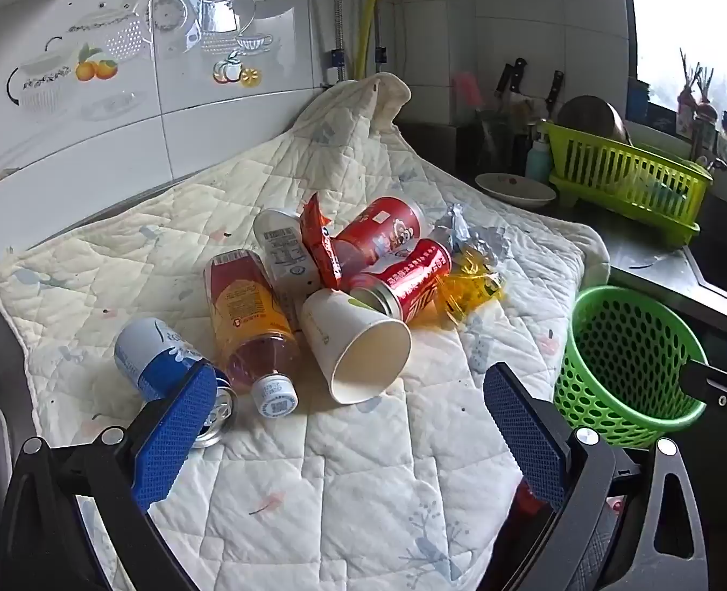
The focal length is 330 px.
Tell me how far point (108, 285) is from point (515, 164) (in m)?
0.950

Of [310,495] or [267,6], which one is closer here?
[310,495]

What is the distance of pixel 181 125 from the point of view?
1.314 ft

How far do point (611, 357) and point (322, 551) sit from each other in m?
0.563

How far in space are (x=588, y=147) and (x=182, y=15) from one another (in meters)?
0.772

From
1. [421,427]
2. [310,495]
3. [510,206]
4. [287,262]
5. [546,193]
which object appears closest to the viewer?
[310,495]

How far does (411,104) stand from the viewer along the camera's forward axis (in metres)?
0.791

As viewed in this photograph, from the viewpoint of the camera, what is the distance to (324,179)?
1.762 ft

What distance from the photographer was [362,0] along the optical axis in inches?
21.38

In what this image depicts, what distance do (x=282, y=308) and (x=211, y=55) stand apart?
1.399 ft

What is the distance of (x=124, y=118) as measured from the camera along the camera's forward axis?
12.65 inches

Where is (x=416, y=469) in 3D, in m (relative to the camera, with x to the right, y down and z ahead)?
(0.038, 0.122, 0.209)

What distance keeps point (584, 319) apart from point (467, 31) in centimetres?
81.7

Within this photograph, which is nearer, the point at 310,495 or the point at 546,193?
the point at 310,495

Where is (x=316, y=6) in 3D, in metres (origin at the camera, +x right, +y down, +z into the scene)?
(-0.090, -0.582, 0.478)

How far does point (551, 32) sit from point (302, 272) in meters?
0.982

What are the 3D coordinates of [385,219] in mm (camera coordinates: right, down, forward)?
(24, -84, 362)

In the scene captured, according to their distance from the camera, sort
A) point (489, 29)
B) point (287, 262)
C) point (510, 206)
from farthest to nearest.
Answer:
point (489, 29) > point (510, 206) > point (287, 262)

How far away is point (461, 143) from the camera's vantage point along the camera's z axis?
2.556 ft

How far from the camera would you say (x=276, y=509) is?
181 mm

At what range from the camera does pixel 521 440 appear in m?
0.081

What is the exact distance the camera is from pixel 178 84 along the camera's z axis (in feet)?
1.194

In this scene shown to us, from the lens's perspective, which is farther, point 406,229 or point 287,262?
point 406,229
